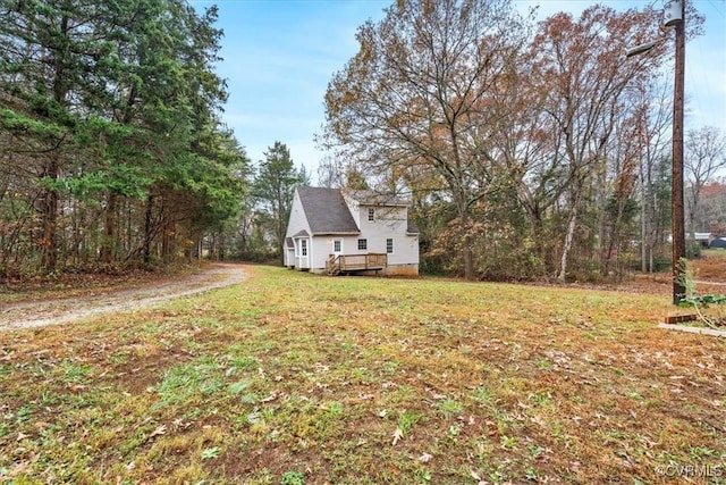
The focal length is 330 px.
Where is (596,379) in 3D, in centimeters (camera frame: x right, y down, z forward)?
(258, 152, 361)

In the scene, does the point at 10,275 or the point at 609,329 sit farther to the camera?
the point at 10,275

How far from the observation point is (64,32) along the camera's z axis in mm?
9773

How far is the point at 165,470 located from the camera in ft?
7.52

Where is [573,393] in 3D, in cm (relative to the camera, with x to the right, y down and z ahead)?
(213, 153, 329)

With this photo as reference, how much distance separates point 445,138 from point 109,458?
17339 millimetres

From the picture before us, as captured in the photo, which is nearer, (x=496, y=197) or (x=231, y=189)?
(x=231, y=189)

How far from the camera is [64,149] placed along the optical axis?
9.35 m

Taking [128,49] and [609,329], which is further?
[128,49]

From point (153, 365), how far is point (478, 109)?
16293 mm

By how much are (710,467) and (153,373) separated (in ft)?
16.7

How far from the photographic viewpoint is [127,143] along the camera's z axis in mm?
11352

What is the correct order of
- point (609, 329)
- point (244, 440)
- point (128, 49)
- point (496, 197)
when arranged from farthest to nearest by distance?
point (496, 197)
point (128, 49)
point (609, 329)
point (244, 440)

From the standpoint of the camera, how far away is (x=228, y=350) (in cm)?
445

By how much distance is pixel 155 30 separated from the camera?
34.7 ft

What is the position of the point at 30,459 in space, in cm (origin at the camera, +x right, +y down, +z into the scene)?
(-245, 160, 240)

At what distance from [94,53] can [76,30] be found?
132cm

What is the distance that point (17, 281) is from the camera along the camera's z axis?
397 inches

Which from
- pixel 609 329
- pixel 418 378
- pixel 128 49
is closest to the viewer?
pixel 418 378

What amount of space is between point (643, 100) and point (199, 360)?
896 inches

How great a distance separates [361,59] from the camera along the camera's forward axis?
14430mm

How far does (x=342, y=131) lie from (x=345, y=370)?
13491mm

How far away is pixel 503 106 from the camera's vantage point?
50.3 feet
